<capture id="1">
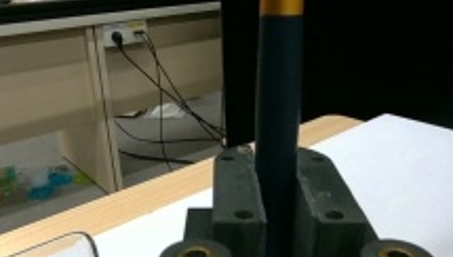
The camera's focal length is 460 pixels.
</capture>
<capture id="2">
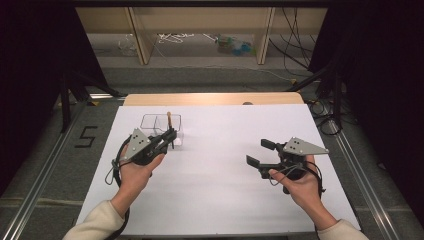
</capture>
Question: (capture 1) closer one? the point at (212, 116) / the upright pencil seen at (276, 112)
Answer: the upright pencil seen at (276, 112)

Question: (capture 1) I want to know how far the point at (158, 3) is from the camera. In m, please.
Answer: 1.37 meters

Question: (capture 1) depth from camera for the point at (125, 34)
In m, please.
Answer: 1.66 meters

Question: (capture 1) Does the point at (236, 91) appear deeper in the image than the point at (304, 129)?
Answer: yes

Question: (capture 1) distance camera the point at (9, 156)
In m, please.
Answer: 2.22 meters

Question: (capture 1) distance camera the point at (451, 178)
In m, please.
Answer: 0.48 meters

